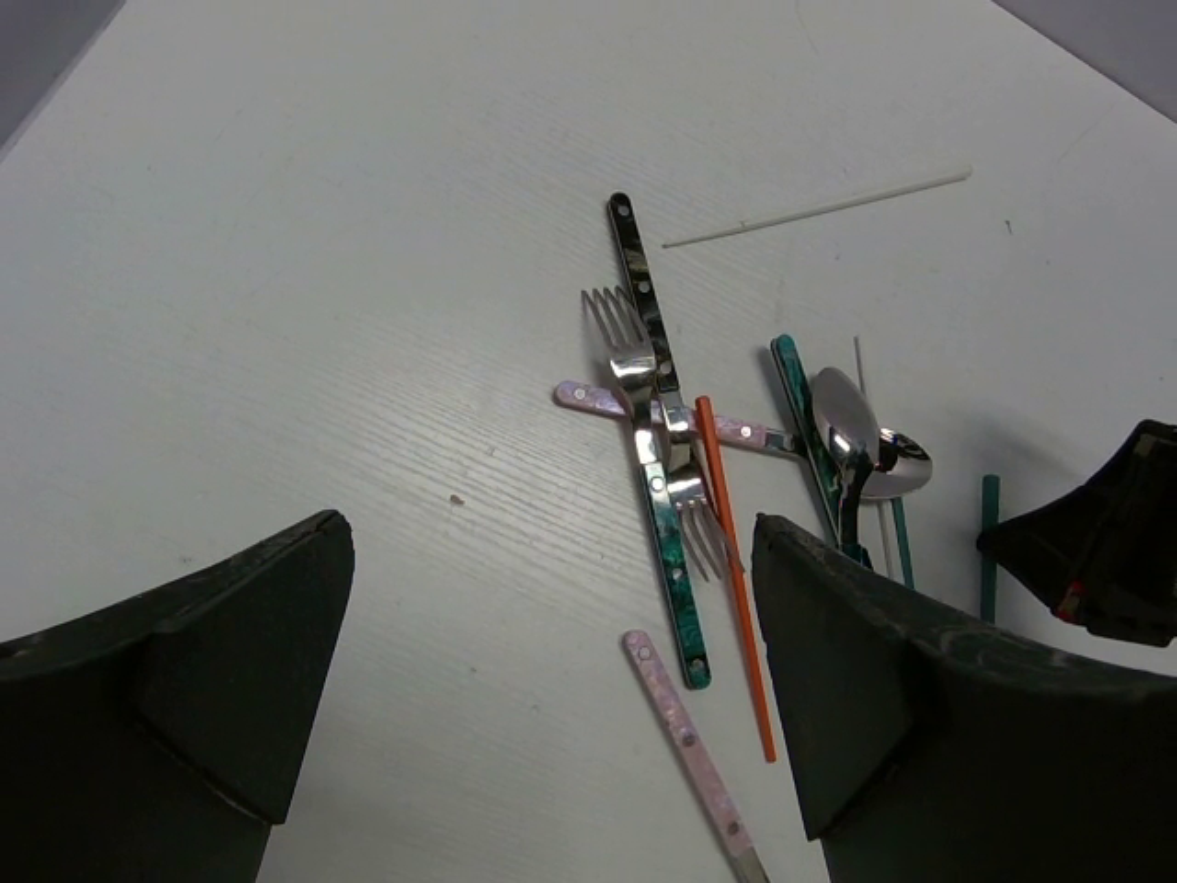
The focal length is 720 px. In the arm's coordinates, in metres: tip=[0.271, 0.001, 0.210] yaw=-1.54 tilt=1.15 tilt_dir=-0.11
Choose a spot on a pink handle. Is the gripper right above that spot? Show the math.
Pink handle: at (705, 777)
Going straight down, the gripper lands at: (438, 582)
Offset right in the picture ≈ 0.130 m
Offset up in the picture ≈ -0.091 m
Picture right, in the arm's axes = (cos(yaw), sin(yaw)) = (cos(-1.54), sin(-1.54)) = (0.031, -1.000)
Picture up, in the arm's axes = (-sin(yaw), cos(yaw)) = (1.000, 0.031)
Move = offset right × picture right + offset up × picture up = 0.130 × (0.031, -1.000) + (-0.091) × (1.000, 0.031) = (-0.087, -0.133) m
Goal = tip + move = (0.271, 0.001) + (-0.087, -0.133) = (0.184, -0.132) m
Distance to move = √((-0.087)² + (-0.133)²) = 0.159 m
Lined up (within 0.02 m)? 0.159 ≥ 0.02, so no
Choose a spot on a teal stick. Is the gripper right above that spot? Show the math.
Teal stick: at (990, 486)
Going straight down, the gripper lands at: (438, 582)
Offset right in the picture ≈ 0.321 m
Offset up in the picture ≈ 0.061 m
Picture right, in the arm's axes = (cos(yaw), sin(yaw)) = (cos(-1.54), sin(-1.54)) = (0.031, -1.000)
Picture up, in the arm's axes = (-sin(yaw), cos(yaw)) = (1.000, 0.031)
Move = offset right × picture right + offset up × picture up = 0.321 × (0.031, -1.000) + 0.061 × (1.000, 0.031) = (0.071, -0.319) m
Goal = tip + move = (0.271, 0.001) + (0.071, -0.319) = (0.342, -0.318) m
Distance to move = √(0.071² + (-0.319)²) = 0.327 m
Lined up (within 0.02 m)? 0.327 ≥ 0.02, so no
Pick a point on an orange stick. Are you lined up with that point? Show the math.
Orange stick: at (705, 412)
Going straight down, the gripper lands at: (438, 582)
Offset right in the picture ≈ 0.130 m
Offset up in the picture ≈ 0.087 m
Picture right, in the arm's axes = (cos(yaw), sin(yaw)) = (cos(-1.54), sin(-1.54)) = (0.031, -1.000)
Picture up, in the arm's axes = (-sin(yaw), cos(yaw)) = (1.000, 0.031)
Move = offset right × picture right + offset up × picture up = 0.130 × (0.031, -1.000) + 0.087 × (1.000, 0.031) = (0.091, -0.127) m
Goal = tip + move = (0.271, 0.001) + (0.091, -0.127) = (0.362, -0.126) m
Distance to move = √(0.091² + (-0.127)²) = 0.156 m
Lined up (within 0.02 m)? 0.156 ≥ 0.02, so no
